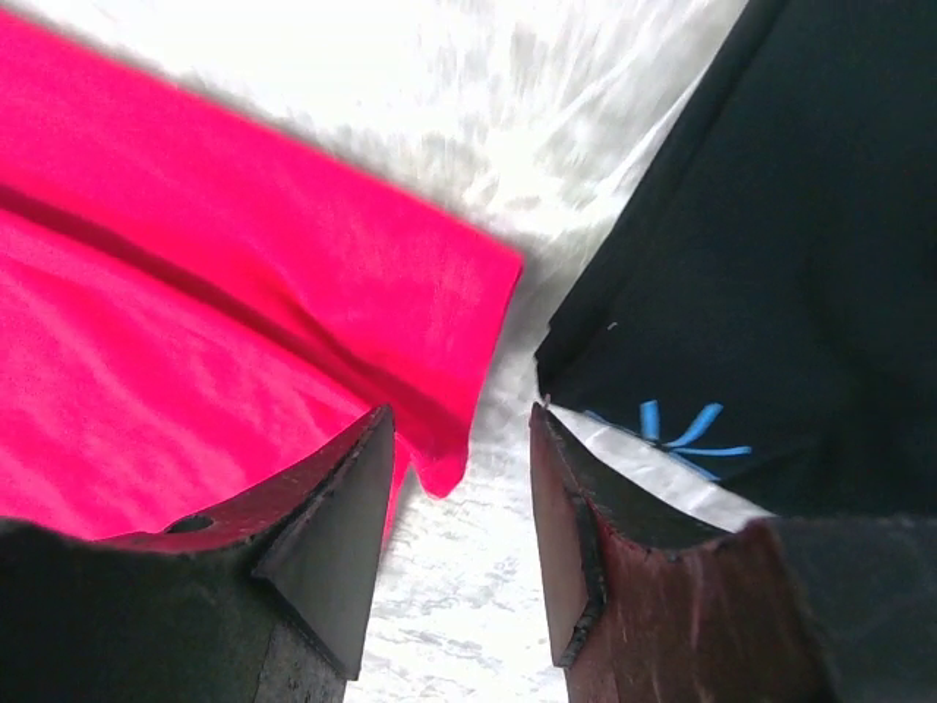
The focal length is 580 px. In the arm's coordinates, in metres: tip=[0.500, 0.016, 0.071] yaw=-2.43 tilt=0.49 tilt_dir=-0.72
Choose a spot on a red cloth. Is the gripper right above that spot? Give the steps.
Red cloth: pixel (215, 292)
Spot straight below the gripper: (476, 350)
Gap right in the picture: about -0.087 m
Gap up in the picture: about 0.018 m
Picture right, in the arm's axes = (cos(yaw), sin(yaw)) = (cos(-2.43), sin(-2.43)) = (-0.757, -0.653)
Picture up, in the arm's axes = (-sin(yaw), cos(yaw)) = (0.653, -0.757)
Move = gap right * picture right + gap up * picture up = -0.087 * (-0.757, -0.653) + 0.018 * (0.653, -0.757) = (0.078, 0.043) m
Target = tip + move = (0.500, 0.016) + (0.078, 0.043) = (0.578, 0.059) m
Distance to move = sqrt(0.078^2 + 0.043^2) = 0.089 m
Lined up (within 0.02 m)? 0.089 >= 0.02, so no
